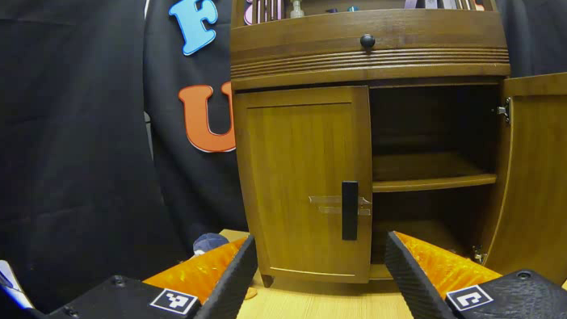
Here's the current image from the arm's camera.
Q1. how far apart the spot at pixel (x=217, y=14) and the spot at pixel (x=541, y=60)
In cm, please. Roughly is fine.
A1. about 139 cm

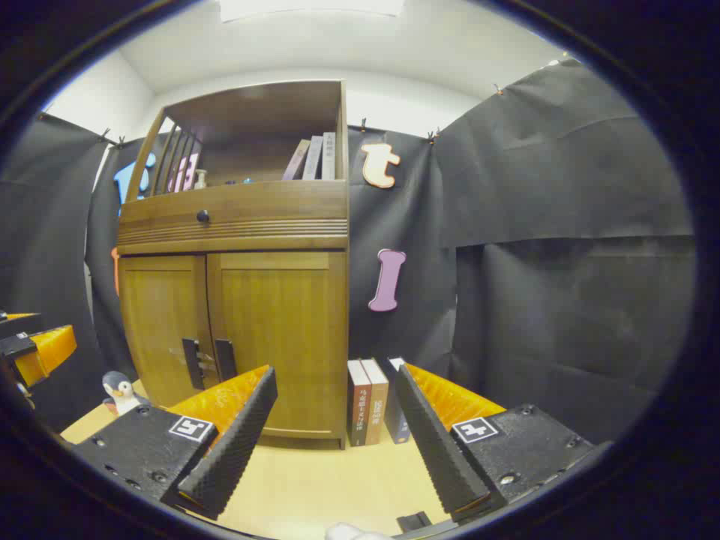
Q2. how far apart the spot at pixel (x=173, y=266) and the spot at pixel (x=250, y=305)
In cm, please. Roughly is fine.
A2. about 20 cm

